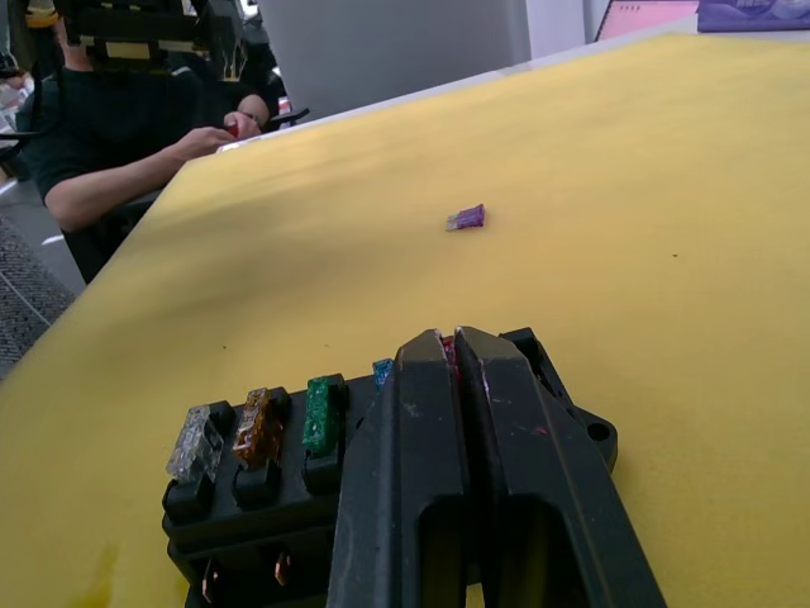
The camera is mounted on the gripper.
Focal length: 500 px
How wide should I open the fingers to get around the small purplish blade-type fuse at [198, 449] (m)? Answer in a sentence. For the small purplish blade-type fuse at [198, 449], the width is 0.011 meters.
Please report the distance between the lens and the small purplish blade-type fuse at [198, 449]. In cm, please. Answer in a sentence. The estimated depth of the small purplish blade-type fuse at [198, 449] from the camera is 11.7 centimeters.
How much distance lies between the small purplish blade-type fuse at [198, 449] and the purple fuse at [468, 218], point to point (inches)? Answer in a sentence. The estimated distance from the purple fuse at [468, 218] to the small purplish blade-type fuse at [198, 449] is 6.2 inches.
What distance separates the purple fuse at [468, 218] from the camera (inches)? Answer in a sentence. In this image, the depth of the purple fuse at [468, 218] is roughly 9.1 inches.
